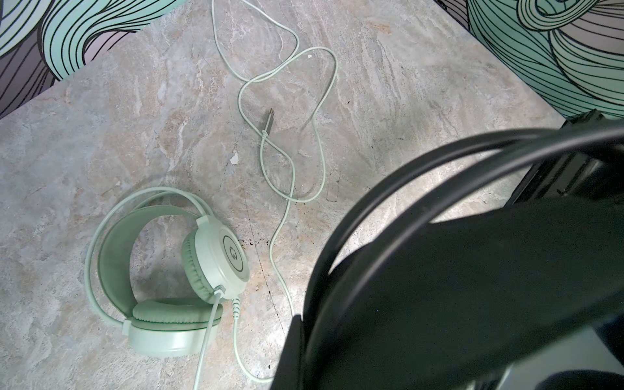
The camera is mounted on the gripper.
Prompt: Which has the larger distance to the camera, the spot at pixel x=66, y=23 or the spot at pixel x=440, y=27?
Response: spot at pixel x=440, y=27

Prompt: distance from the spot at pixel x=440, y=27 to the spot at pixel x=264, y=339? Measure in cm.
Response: 67.8

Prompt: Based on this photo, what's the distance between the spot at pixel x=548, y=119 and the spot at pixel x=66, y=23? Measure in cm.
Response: 92.3

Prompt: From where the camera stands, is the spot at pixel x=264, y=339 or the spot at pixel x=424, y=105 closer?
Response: spot at pixel x=264, y=339

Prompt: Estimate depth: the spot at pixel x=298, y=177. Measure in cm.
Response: 38.8

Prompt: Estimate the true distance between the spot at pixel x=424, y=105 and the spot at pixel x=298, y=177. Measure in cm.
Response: 29.3

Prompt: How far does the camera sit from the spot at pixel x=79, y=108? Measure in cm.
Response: 38.2

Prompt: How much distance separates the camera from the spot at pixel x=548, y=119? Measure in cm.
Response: 46.0

